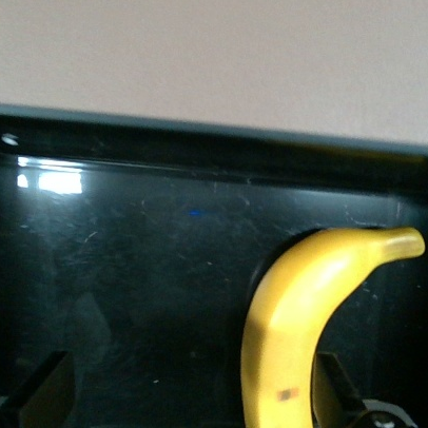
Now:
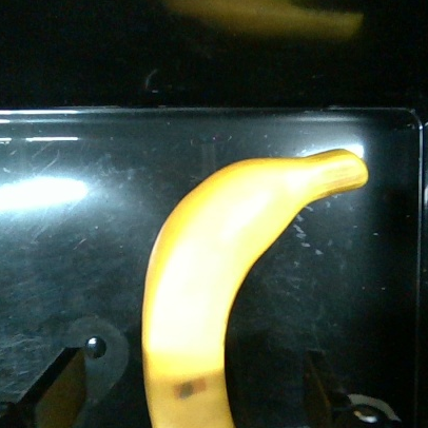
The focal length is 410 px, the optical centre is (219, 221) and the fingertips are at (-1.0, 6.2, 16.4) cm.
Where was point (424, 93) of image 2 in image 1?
out of view
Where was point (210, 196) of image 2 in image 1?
[313, 257]
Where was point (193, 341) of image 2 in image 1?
[293, 361]
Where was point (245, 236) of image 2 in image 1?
[335, 288]
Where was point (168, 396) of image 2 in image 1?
[271, 399]
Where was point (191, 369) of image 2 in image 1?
[289, 381]
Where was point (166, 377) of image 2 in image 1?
[271, 386]
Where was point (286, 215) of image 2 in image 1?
[364, 273]
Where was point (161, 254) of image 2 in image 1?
[272, 296]
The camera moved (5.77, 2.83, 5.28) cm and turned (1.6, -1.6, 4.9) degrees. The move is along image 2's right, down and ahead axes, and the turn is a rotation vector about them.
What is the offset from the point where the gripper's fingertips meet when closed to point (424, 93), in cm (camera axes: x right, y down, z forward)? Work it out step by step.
Same point in image 1: out of view, so can't triangulate
Depth by eye ≈ 16.6 cm
Right of the camera ≈ 8.4 cm
Down from the camera ≈ -5.3 cm
From the fingertips = (right, down, depth) − fingertips = (8.4, -5.3, 16.6) − (-1.0, 6.2, 16.4) = (9.4, -11.5, 0.2) cm
Between the fingers? no
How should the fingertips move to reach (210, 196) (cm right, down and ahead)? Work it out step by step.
Same point in image 1: (313, 257)
Lens distortion: small
With the camera's turn undone = (313, 257) rotated by (-1.6, 1.6, -4.9) degrees = (329, 260)
Parallax in x = 329 − 210 = 119 px
Pixels from centre = 329 − 219 = 110 px
Depth = (focal length × move right − pixels from centre × move ahead) / parallax = (410 × 5.77 − 110 × 5.28) / 119 = (2365.7 − 580.8) / 119 = 1784.9 / 119 = 15.0 cm
Right of the camera = (x − centre x) × depth / focal length = (210 − 219) × 15.0 / 410 = -0.3 cm
Down from the camera = (y − centre y) × depth / focal length = (196 − 221) × 15.0 / 410 = -0.9 cm
From the fingertips = (right, down, depth) − fingertips = (-0.3, -0.9, 15.0) − (-1.0, 6.2, 16.4) = (0.7, -7.1, -1.4) cm
Between the fingers? no
